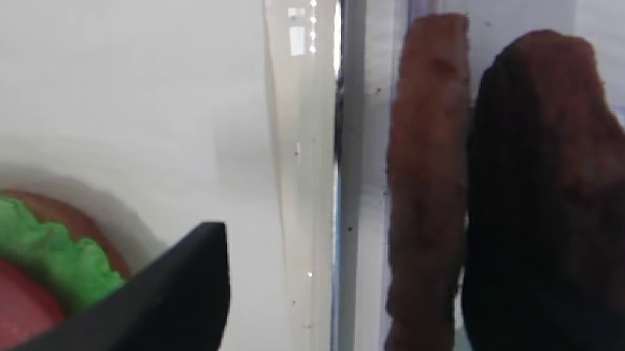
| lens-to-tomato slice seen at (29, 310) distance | 17 cm |
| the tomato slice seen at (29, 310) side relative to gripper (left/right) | left |
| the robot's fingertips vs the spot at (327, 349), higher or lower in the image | higher |
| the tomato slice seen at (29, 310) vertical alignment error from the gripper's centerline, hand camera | down by 5 cm |
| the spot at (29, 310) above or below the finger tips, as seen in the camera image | below |
